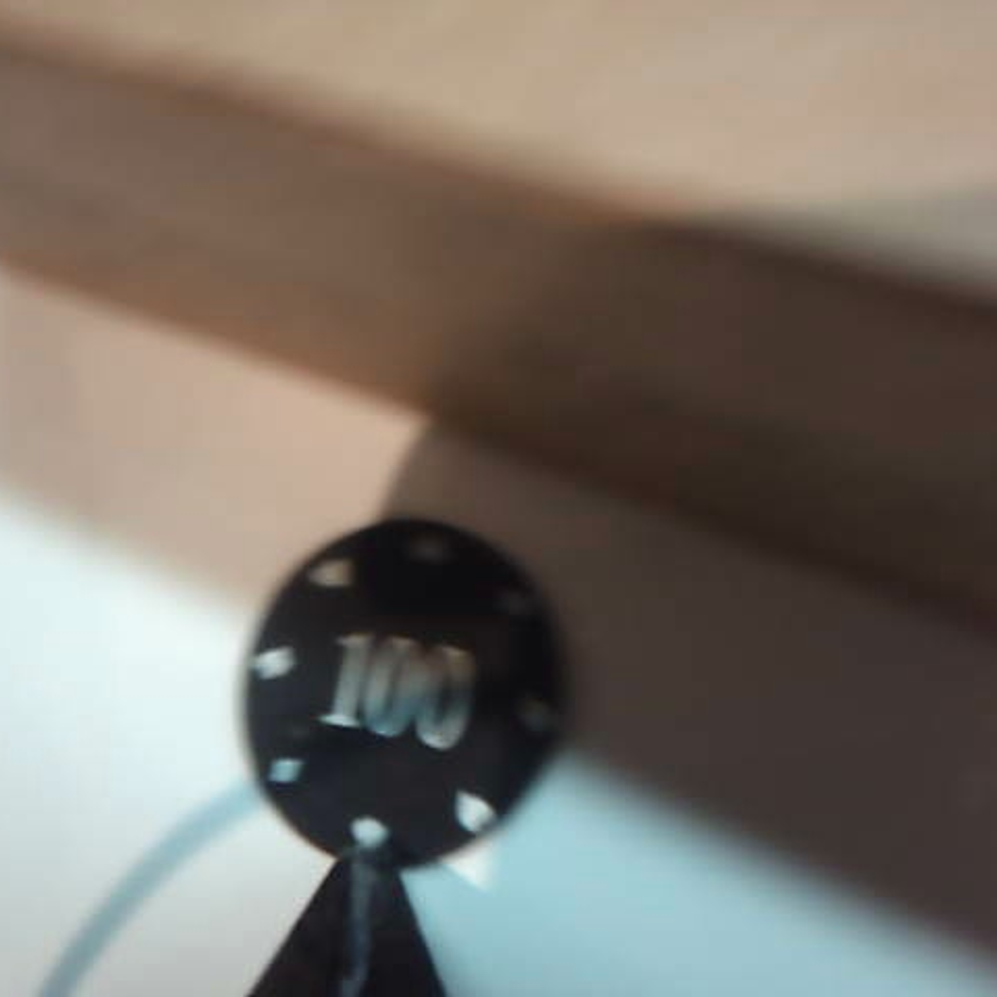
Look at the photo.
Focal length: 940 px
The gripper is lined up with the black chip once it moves 0.3 centimeters right and 1.4 centimeters up.
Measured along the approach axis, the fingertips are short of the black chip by 1.4 centimeters.
